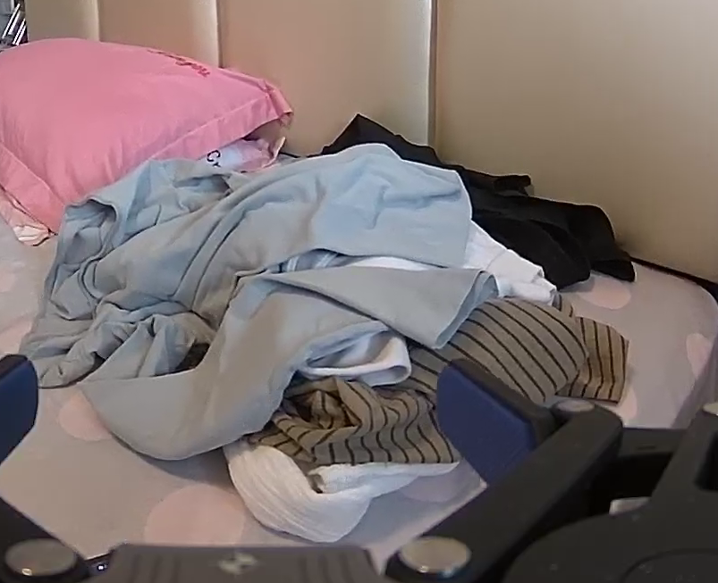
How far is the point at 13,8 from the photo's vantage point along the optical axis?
6.096ft

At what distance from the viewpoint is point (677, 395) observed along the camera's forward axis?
55.5 cm

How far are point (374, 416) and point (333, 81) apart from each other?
2.327 ft

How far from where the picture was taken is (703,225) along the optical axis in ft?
2.248

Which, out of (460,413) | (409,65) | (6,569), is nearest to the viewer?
(6,569)

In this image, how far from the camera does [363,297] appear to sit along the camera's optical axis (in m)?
0.430

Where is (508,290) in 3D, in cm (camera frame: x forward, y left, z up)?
(47.7, -10.8, -0.1)

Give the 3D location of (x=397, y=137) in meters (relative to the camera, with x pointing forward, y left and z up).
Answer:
(0.886, -0.054, 0.206)

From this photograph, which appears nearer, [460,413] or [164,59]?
[460,413]

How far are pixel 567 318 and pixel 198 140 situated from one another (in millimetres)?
675

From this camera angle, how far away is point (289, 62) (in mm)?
1016

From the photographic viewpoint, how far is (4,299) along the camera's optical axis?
66.2 cm

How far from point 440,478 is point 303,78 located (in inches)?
29.13

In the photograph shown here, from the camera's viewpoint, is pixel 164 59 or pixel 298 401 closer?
pixel 298 401

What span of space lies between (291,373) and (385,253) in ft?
0.421

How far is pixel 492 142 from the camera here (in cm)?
83.2

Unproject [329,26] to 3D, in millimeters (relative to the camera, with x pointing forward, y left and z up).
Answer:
(939, 36, 391)

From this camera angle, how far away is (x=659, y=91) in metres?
0.662

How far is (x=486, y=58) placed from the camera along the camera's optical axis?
0.793 m

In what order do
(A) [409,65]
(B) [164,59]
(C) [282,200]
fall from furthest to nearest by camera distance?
(B) [164,59]
(A) [409,65]
(C) [282,200]

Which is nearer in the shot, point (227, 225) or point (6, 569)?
point (6, 569)

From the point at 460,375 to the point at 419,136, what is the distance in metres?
0.817

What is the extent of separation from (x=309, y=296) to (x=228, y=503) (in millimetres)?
151
